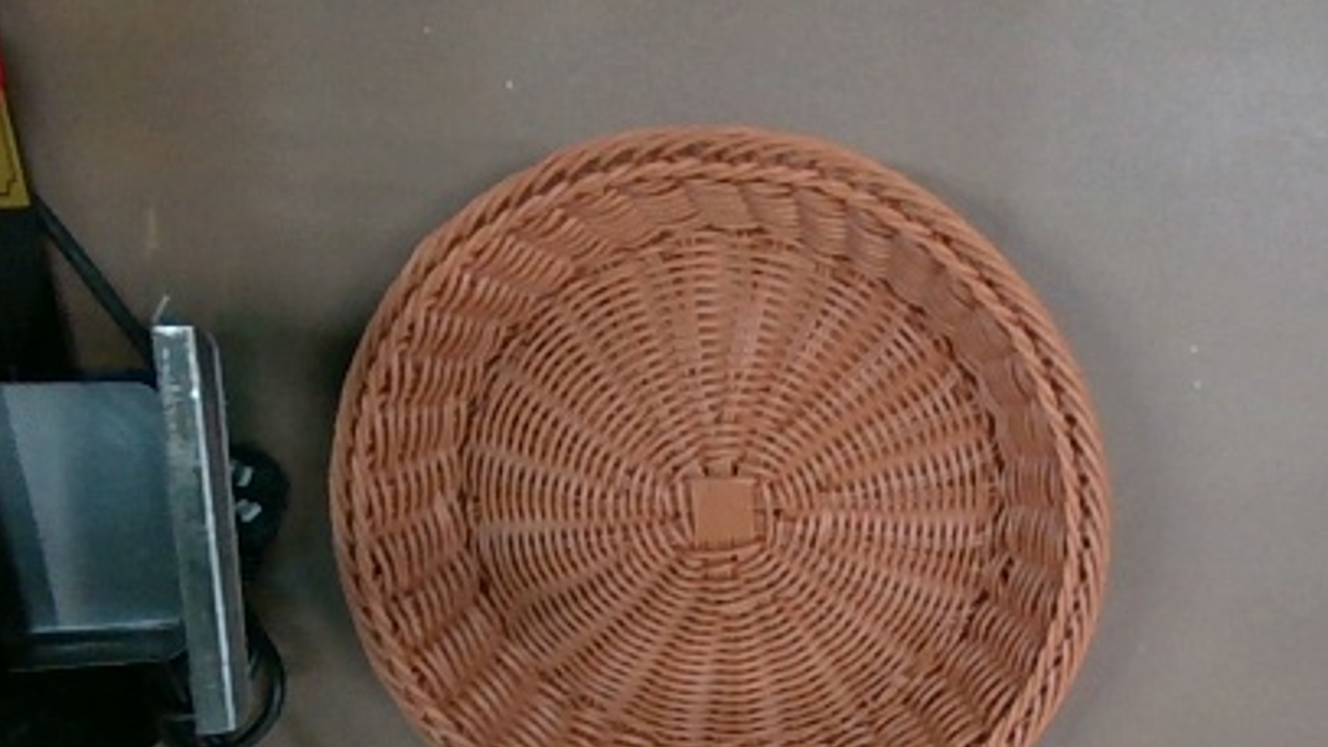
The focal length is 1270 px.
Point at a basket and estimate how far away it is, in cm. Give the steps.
Pixel: (722, 500)
Endpoints: (334, 505), (1107, 505)
Size in the image = 1107 − 334 = 773 px
Actual size ≈ 29.1 cm
Distance = focal length × actual size / size in the image = 1270 × 29.1 / 773 = 47.8 cm
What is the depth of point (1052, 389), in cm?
45.6
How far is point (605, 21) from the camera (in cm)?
47.8
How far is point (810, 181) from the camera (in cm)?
43.6
